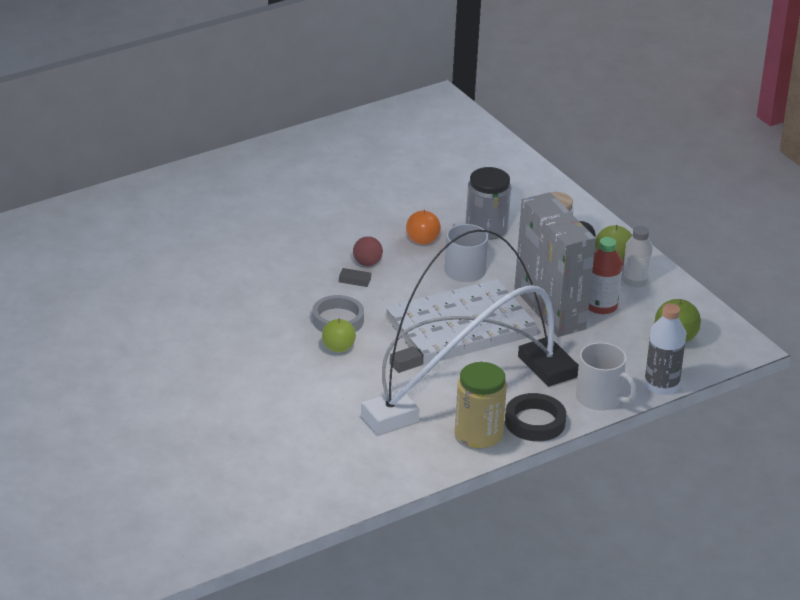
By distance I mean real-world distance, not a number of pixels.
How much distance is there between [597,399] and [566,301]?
0.229 meters

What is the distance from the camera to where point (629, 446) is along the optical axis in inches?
212.59

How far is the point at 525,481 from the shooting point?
5289mm

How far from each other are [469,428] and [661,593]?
956 mm

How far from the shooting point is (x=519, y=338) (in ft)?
14.844

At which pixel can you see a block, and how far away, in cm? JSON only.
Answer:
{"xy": [406, 359], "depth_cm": 442.6}

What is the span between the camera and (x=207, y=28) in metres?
4.845

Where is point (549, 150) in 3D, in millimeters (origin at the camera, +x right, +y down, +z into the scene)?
(384, -384, 6377)

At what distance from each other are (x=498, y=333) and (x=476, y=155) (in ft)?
2.106

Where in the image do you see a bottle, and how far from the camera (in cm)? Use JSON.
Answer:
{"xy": [665, 352], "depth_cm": 435.5}

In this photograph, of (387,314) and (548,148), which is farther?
(548,148)

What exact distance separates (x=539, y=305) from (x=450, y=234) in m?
0.322

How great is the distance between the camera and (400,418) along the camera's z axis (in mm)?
4290

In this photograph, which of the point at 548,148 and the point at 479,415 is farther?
the point at 548,148

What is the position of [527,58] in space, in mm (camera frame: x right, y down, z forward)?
(347, -658, 6758)

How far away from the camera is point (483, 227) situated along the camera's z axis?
4766 mm

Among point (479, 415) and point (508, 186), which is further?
point (508, 186)

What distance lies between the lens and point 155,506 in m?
4.108

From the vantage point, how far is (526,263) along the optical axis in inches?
180.39
